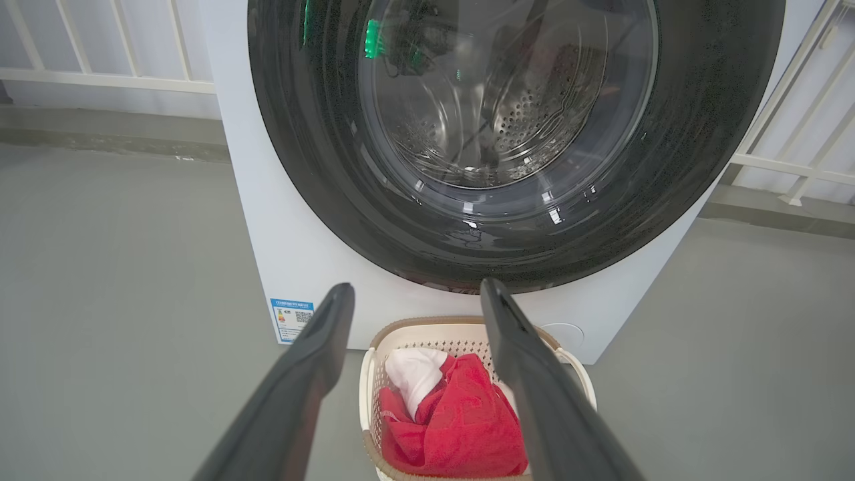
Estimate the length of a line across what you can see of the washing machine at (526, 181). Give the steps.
Physical span ~ 52.5 cm
Edges: (237, 181), (714, 181)
Span in the image = 714 - 237 = 477 px
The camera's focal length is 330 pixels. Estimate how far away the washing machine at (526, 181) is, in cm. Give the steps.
Distance from the camera = focal length * physical span / span in the image = 330 * 52.5 / 477 = 36.3 cm
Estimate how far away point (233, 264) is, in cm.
67.4
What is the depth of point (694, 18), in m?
0.264
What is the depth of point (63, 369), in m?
0.452
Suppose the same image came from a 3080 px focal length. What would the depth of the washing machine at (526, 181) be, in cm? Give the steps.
Distance from the camera = focal length * physical span / span in the image = 3080 * 52.5 / 477 = 339.0 cm
